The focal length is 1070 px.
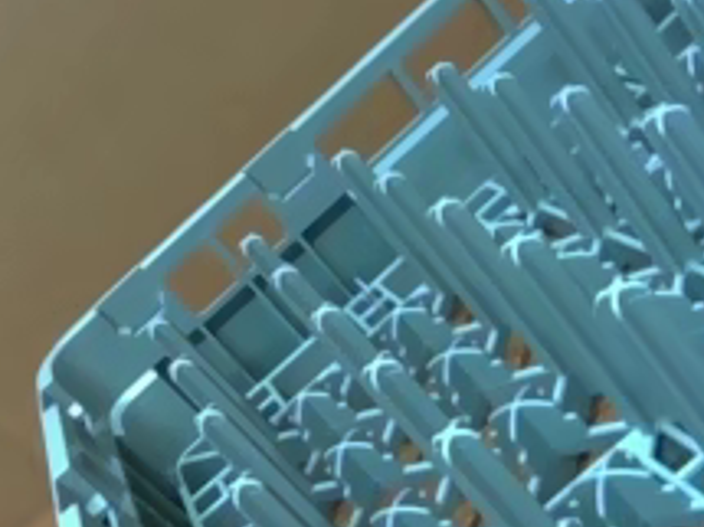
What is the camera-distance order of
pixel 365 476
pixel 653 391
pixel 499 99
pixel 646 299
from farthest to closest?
1. pixel 499 99
2. pixel 365 476
3. pixel 653 391
4. pixel 646 299

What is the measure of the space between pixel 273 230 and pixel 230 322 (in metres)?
0.049

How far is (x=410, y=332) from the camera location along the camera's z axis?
1.531ft

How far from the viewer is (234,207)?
499mm

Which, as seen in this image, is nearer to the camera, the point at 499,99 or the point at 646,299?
the point at 646,299

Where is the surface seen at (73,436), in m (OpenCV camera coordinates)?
(-0.112, 0.070, 0.415)

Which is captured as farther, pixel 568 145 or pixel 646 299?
pixel 568 145

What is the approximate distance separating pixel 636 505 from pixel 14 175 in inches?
15.05

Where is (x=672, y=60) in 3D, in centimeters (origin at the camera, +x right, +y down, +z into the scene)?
(12.2, -7.8, 45.6)

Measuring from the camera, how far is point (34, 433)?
0.612 meters

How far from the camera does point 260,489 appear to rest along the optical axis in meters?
0.337

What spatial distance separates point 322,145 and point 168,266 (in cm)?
9.7

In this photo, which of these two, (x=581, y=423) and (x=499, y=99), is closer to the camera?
(x=581, y=423)

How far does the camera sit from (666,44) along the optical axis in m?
0.457

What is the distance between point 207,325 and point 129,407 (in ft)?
0.180

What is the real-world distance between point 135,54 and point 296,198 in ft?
0.435

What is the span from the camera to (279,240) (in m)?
0.524

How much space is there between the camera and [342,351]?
37.3cm

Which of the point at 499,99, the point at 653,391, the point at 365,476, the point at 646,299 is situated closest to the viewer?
the point at 646,299

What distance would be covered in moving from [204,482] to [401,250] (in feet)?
0.465

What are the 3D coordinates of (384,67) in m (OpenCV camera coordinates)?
(0.012, -0.090, 0.510)

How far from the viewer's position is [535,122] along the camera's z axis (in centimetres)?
44.1

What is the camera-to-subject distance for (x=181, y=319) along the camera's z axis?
0.503 m
